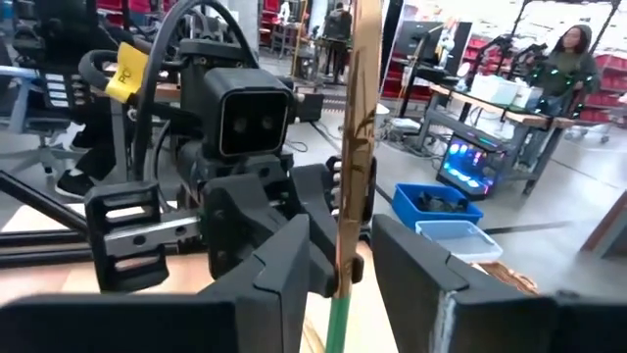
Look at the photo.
### Which one's further back, the spot at pixel (315, 193) or the spot at pixel (460, 46)?
A) the spot at pixel (315, 193) B) the spot at pixel (460, 46)
B)

### Which one's further back, the spot at pixel (442, 125) or the spot at pixel (428, 189)?
A) the spot at pixel (428, 189) B) the spot at pixel (442, 125)
B)

### Which one's further back, the spot at pixel (565, 94) or the spot at pixel (465, 200)?
A) the spot at pixel (565, 94) B) the spot at pixel (465, 200)
A)

### Please estimate how far the spot at pixel (565, 94) lies from the spot at pixel (315, 193).
A) 0.9 meters B) 3.8 meters C) 0.5 meters D) 1.9 meters
B)

### Say the depth of the spot at pixel (246, 243). Use m. A rough figure will do.
0.2 meters.

### The spot at pixel (428, 189) and the spot at pixel (460, 46): distance?
A) 4.1 meters B) 2.1 meters
B)

